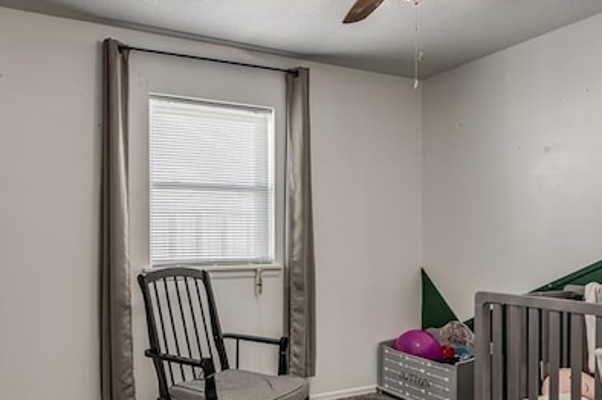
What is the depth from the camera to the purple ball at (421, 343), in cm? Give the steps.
Opposite edges: (395, 341), (443, 354)
Actual size parallel to the image plane ~ 34.1 cm
Apparent size = sqrt((443 - 395)**2 + (354 - 341)**2) = 50 px
Focal length ~ 510 px
Depth = focal length * actual size / apparent size = 510 * 34.1 / 50 = 347.8 cm
